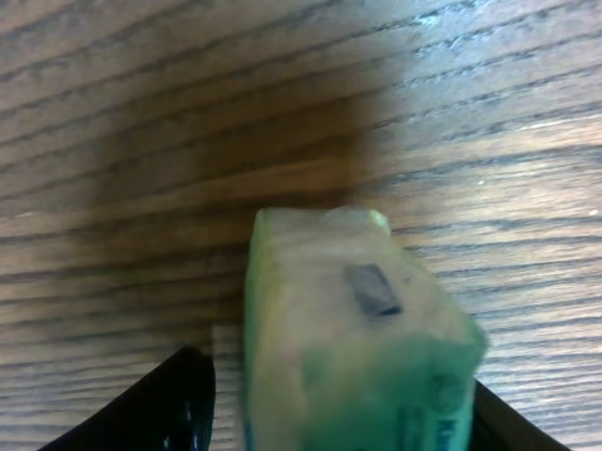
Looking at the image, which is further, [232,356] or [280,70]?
[232,356]

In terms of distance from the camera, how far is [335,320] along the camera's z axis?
0.064 m

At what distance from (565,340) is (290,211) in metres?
0.072

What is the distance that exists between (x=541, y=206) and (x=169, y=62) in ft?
0.265

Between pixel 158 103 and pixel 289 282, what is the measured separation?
4.4 cm

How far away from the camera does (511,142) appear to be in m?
0.080

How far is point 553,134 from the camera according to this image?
0.079m

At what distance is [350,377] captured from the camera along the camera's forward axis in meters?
0.061

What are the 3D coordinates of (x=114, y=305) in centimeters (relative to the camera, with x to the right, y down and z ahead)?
(-4.4, 1.9, 9.7)

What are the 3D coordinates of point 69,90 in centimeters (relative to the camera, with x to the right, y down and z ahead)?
(-4.6, -2.7, 8.1)

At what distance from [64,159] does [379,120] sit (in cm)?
6.5

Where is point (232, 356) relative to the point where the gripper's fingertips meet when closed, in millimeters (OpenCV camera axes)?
(-19, -2, 5)

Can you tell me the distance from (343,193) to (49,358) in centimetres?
8.4

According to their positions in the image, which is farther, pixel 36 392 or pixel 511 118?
pixel 36 392

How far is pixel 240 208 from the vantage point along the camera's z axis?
0.088m

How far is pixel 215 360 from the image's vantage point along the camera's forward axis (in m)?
0.101

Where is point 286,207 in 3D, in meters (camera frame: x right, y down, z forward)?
(-0.003, -0.004, 0.087)

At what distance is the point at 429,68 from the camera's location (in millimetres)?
77

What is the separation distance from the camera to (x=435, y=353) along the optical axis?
6.7 cm

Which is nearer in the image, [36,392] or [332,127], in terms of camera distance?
[332,127]

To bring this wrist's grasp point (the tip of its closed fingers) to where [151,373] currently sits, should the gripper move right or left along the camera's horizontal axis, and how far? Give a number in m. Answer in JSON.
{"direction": "left", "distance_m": 0.031}

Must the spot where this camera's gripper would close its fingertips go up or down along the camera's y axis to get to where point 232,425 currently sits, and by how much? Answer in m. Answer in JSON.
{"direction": "down", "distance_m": 0.019}

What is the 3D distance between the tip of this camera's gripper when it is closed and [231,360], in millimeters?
20

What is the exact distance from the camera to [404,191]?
3.33 inches

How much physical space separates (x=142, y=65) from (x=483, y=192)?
7.3 centimetres
